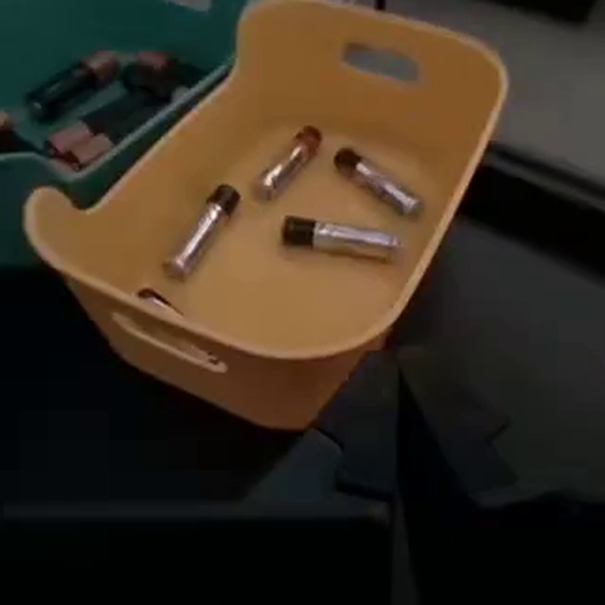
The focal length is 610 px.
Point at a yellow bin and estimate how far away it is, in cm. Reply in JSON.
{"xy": [366, 73], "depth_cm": 24.5}
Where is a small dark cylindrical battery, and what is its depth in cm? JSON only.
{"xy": [338, 238], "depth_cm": 22.8}
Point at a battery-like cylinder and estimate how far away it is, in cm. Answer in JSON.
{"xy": [353, 165], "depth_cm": 25.2}
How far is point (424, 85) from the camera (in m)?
0.236
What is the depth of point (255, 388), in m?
0.162
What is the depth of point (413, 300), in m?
0.222
